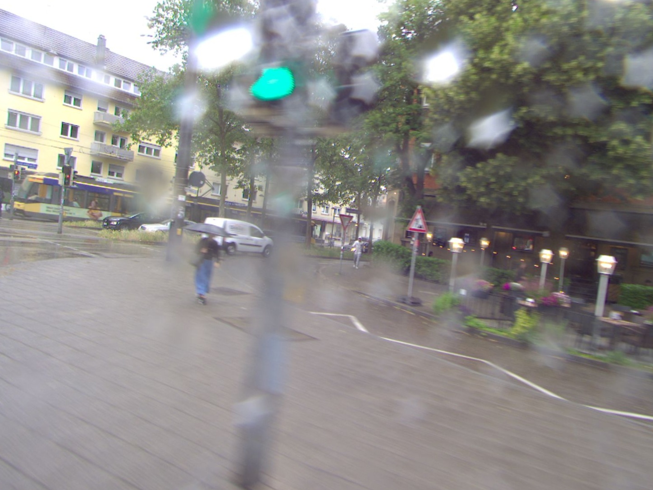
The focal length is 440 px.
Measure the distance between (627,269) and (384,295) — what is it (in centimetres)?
1270

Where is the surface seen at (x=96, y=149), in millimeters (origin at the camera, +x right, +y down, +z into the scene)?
(-21131, -8417, 41883)

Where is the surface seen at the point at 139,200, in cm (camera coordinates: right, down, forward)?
(-1470, -337, 3553)

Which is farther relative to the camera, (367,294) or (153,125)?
(153,125)

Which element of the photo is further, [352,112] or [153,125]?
[153,125]

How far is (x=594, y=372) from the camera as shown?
8.60 m

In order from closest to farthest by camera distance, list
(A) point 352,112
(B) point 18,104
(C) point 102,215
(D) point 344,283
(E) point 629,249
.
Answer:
(A) point 352,112 → (D) point 344,283 → (E) point 629,249 → (C) point 102,215 → (B) point 18,104

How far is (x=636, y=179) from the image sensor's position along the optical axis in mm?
11365

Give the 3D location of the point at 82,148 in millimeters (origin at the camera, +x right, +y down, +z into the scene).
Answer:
(-22507, -8522, 41999)

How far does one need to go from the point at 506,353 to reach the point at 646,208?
52.0 ft

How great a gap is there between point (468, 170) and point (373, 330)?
8719mm

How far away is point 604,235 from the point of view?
725 inches

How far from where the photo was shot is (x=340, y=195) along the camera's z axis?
54.0 meters

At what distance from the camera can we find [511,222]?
20.5m

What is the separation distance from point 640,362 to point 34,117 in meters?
45.3

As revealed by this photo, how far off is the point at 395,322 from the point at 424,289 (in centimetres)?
812

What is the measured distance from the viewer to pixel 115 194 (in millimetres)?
34136

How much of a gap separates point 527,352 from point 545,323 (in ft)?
6.37

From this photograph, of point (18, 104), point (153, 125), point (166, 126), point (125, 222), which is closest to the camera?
point (166, 126)

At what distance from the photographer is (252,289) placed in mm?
12222

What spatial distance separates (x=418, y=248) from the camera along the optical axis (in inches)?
766

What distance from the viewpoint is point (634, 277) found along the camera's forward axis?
1996 centimetres

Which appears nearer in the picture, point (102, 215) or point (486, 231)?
point (486, 231)
